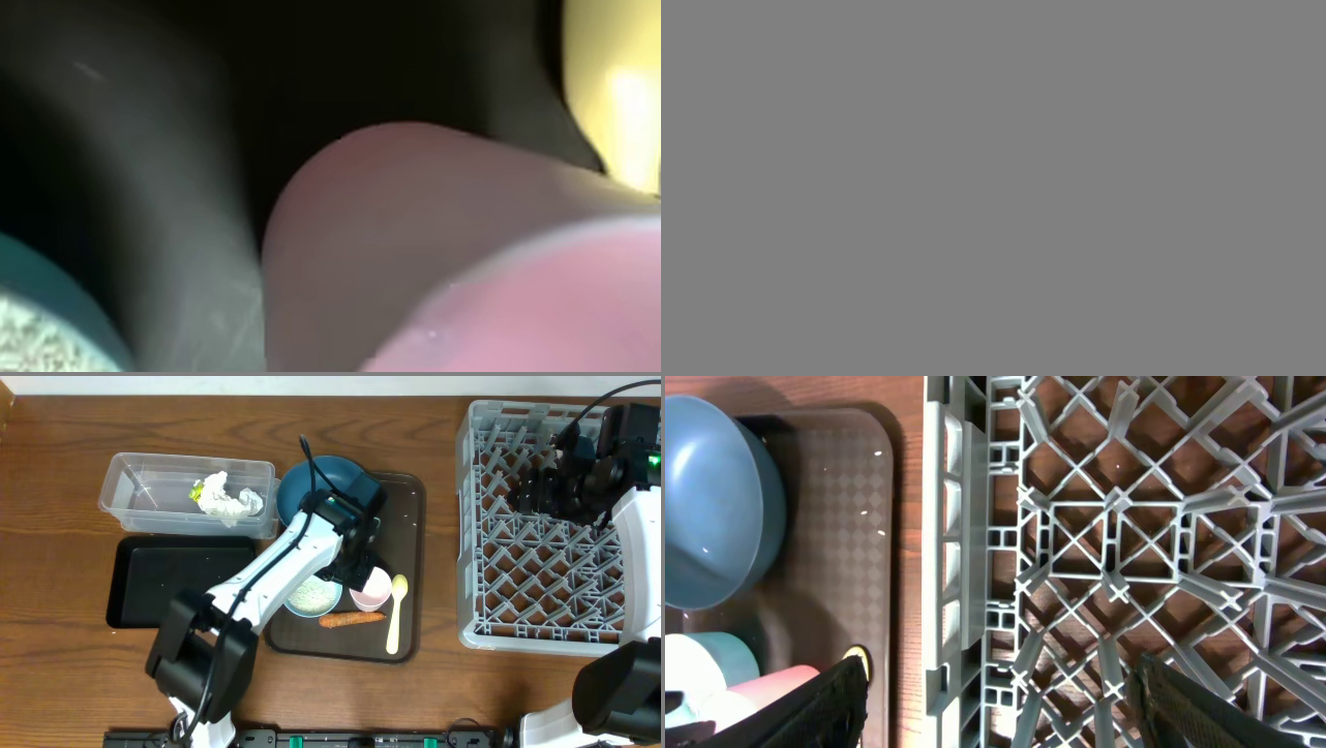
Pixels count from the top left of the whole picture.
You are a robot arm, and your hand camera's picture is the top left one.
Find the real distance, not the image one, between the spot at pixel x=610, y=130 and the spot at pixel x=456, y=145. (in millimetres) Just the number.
50
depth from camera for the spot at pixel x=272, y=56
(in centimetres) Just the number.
15.3
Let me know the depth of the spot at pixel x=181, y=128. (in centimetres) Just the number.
15.3
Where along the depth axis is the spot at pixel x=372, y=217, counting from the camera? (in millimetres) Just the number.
113
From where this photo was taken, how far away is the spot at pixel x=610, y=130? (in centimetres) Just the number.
16.7
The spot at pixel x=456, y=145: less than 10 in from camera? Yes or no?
Yes.
